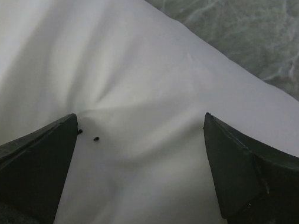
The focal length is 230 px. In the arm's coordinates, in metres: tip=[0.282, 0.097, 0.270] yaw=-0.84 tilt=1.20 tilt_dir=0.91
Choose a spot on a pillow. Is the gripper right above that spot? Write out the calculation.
Pillow: at (72, 39)
Spot straight below the gripper: (145, 122)
Gap right in the picture ≈ -0.056 m
Gap up in the picture ≈ 0.068 m
Picture right, in the arm's axes = (cos(yaw), sin(yaw)) = (cos(-0.84), sin(-0.84)) = (0.667, -0.745)
Picture up, in the arm's axes = (-sin(yaw), cos(yaw)) = (0.745, 0.667)
Move = gap right × picture right + gap up × picture up = -0.056 × (0.667, -0.745) + 0.068 × (0.745, 0.667) = (0.013, 0.087) m
Target = tip + move = (0.282, 0.097) + (0.013, 0.087) = (0.295, 0.184) m
Length of the move = √(0.013² + 0.087²) = 0.088 m
Lined up (within 0.02 m)? 0.088 ≥ 0.02, so no
